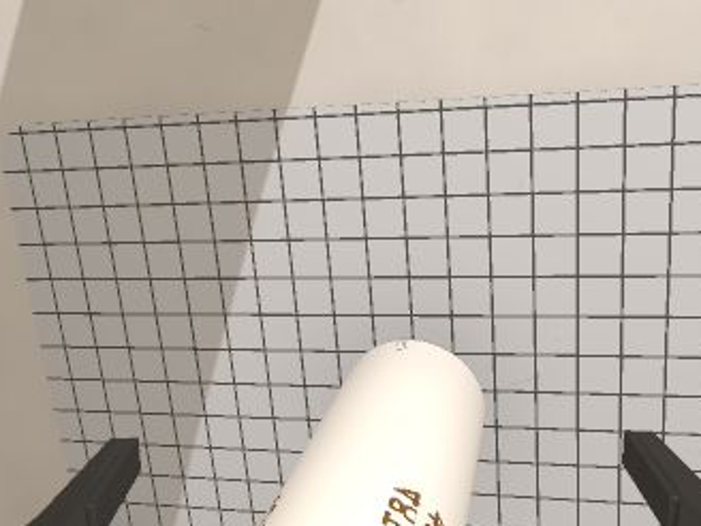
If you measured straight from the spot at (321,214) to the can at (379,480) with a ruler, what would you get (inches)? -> 4.4 inches
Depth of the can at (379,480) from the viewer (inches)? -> 7.6 inches
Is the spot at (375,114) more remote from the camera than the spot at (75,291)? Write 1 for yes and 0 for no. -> 0
